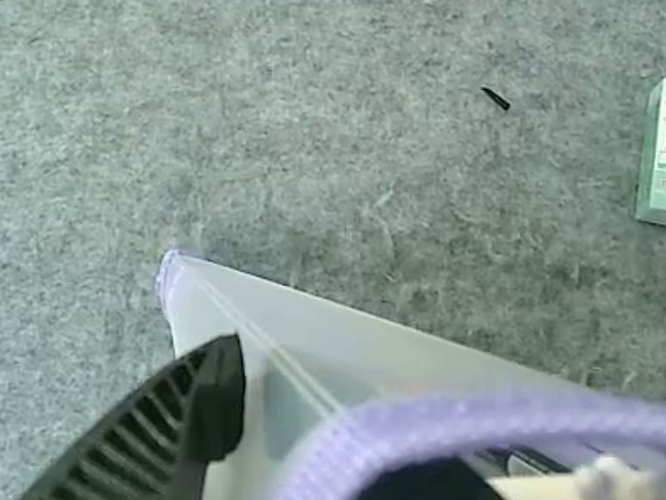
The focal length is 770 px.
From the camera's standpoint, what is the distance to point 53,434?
0.862ft

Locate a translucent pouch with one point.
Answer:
(349, 361)

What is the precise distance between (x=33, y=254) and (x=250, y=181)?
0.079 meters

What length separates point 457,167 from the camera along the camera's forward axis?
280mm

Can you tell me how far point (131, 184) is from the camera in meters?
0.268

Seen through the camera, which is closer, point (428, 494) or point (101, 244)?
point (428, 494)

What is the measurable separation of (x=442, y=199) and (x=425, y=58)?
51 mm

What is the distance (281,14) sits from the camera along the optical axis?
0.274m

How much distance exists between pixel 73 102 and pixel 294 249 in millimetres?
93

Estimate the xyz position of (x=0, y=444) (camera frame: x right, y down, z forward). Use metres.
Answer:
(-0.113, 0.066, 0.261)

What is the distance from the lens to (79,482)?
0.092 metres

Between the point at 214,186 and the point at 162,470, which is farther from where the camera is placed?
the point at 214,186

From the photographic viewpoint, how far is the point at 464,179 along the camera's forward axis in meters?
0.280

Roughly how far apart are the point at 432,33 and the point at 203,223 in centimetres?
10.7

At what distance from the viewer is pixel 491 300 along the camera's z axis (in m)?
0.281

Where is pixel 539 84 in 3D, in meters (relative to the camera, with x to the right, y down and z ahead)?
(0.075, -0.060, 0.284)

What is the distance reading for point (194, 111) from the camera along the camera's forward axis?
0.886ft
